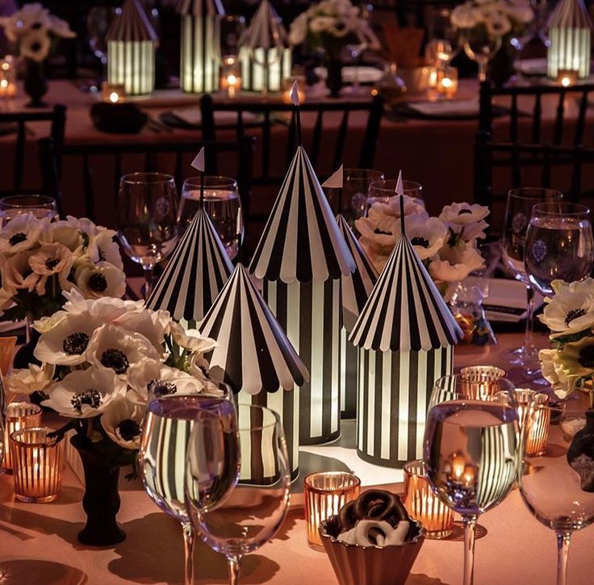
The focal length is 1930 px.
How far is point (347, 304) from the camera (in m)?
2.090
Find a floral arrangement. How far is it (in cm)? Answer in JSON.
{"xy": [111, 369], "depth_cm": 175.2}
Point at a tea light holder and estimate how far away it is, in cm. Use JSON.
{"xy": [326, 499], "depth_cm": 180.7}
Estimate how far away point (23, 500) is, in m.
1.904
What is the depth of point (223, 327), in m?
1.868
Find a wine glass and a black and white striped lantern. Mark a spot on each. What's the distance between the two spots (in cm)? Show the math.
Wine glass: pixel (516, 258), depth: about 242.6 cm
Black and white striped lantern: pixel (307, 291), depth: about 198.9 cm
Gap in the image plane: about 26.7 cm
Depth gap = 242.6 - 198.9 = 43.7 cm
Straight-line distance = sqrt(gap in the image plane^2 + depth gap^2) = sqrt(26.7^2 + 43.7^2) = 51.2 cm
